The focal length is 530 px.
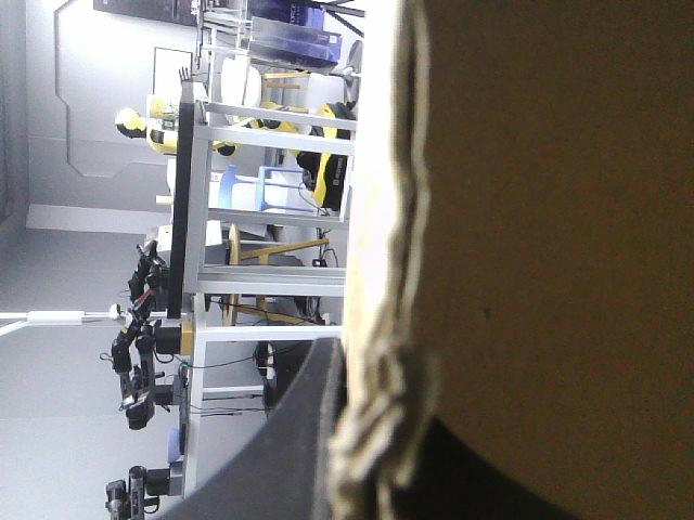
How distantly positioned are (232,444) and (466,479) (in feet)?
8.172

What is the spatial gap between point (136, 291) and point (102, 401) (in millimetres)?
1434

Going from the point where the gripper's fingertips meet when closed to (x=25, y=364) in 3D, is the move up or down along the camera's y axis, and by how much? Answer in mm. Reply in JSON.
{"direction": "down", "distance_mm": 809}

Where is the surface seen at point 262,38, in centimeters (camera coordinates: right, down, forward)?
(-31.7, -77.8, 214.6)

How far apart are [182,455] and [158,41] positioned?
4.111 m

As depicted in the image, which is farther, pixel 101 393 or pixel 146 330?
pixel 101 393

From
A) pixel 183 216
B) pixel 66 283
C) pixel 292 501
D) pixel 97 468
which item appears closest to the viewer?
pixel 292 501

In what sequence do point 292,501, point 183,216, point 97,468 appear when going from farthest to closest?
point 97,468
point 183,216
point 292,501

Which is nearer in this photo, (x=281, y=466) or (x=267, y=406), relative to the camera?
(x=281, y=466)

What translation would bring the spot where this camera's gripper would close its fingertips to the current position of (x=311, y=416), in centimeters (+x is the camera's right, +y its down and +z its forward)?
(-0.6, -0.3, -3.7)

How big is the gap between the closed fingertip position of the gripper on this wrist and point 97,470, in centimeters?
322.8

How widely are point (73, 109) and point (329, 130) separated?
300.1 centimetres

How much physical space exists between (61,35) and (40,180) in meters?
1.327

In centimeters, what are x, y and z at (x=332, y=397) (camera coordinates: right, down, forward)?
(-0.2, 2.7, 8.9)

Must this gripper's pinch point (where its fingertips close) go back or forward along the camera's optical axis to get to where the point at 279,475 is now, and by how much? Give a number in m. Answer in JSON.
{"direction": "back", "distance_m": 0.053}

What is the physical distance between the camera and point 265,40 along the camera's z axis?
2147 millimetres

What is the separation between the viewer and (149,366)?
1.941 m

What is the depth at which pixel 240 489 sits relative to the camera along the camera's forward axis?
2.54 inches

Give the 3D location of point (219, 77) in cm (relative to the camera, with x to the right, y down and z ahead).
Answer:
(-76.7, -97.4, 335.7)

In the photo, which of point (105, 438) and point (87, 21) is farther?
point (87, 21)

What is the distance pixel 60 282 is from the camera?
4277 millimetres

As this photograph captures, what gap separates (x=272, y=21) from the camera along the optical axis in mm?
2154

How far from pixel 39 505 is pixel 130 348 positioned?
1382 millimetres

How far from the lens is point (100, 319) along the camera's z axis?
6.809 feet

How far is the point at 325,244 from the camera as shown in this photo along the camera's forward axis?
3583mm

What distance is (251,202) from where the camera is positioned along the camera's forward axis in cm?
406.5

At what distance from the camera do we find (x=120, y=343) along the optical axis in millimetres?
1793
